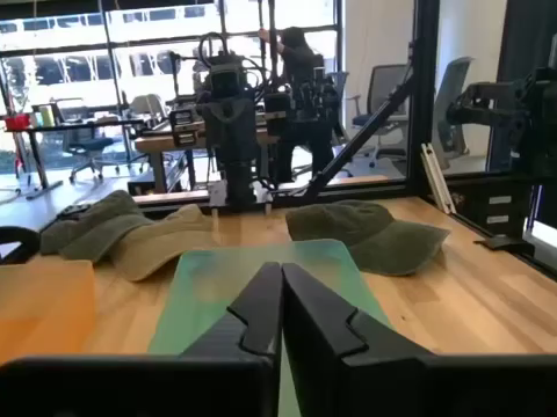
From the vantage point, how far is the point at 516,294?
1.446ft

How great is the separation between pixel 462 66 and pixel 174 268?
268.8 centimetres

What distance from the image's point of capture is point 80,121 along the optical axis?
3863 millimetres

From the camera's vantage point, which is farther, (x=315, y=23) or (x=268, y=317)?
(x=315, y=23)

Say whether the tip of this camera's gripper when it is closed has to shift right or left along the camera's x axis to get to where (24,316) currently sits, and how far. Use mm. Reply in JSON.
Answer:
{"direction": "left", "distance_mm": 308}

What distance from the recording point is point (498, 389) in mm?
37

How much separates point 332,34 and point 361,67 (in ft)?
1.536

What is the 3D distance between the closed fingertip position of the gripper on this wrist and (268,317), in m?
0.040

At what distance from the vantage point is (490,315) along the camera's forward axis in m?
0.407

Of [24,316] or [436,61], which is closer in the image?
[24,316]

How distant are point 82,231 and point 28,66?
4248 millimetres

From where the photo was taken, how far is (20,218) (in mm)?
3113

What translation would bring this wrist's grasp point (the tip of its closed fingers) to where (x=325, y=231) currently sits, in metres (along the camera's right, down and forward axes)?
(0.063, 0.012, 0.427)

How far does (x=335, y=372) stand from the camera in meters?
0.061

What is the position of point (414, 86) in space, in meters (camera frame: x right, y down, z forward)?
(0.256, -0.232, 0.731)

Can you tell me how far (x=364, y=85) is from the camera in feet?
13.666

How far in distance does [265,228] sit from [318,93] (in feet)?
5.007

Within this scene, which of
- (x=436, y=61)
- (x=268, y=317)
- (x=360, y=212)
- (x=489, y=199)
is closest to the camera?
(x=268, y=317)

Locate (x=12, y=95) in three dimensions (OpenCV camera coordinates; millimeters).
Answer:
(-2895, -1232, 3856)

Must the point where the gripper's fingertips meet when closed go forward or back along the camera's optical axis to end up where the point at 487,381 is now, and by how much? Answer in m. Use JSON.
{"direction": "back", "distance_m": 0.073}

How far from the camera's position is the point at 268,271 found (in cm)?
9.7

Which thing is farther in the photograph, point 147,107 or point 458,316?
point 147,107

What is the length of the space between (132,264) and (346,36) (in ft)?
13.309

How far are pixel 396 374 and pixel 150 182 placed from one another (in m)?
2.645

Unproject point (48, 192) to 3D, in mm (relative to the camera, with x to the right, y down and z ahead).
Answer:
(-2436, -166, 3782)

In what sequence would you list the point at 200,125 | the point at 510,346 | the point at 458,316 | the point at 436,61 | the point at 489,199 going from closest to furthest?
the point at 510,346, the point at 458,316, the point at 200,125, the point at 436,61, the point at 489,199

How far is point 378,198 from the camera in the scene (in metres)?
0.801
